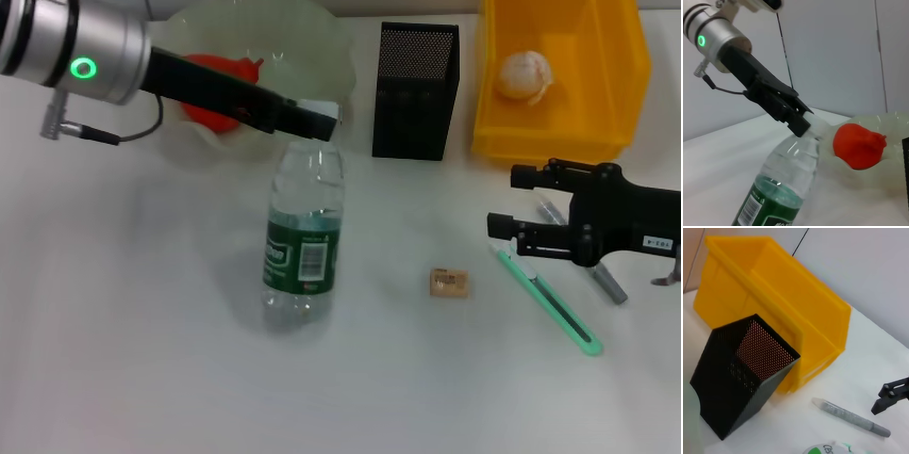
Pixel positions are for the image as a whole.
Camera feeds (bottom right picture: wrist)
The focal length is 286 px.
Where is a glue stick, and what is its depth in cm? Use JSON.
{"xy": [851, 416], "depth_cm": 42.6}
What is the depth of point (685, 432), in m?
0.266
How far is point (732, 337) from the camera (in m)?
0.321
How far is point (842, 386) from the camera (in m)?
0.486
